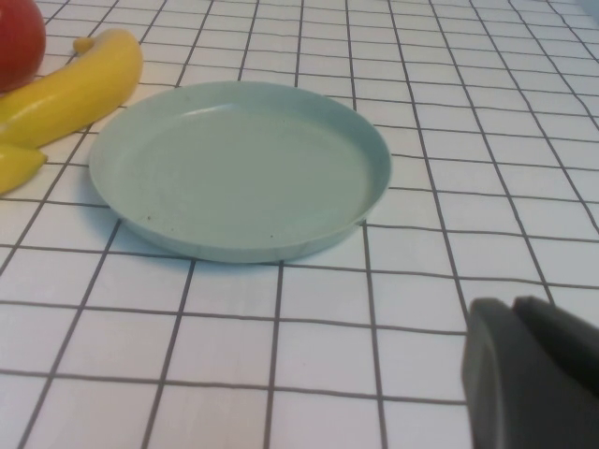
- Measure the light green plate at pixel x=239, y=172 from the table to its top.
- It stands 0.017 meters high.
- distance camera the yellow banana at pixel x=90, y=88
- Close to 0.393 meters.
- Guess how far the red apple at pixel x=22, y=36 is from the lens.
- 0.378 meters, roughly.
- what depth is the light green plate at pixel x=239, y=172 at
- The depth is 0.377 meters.
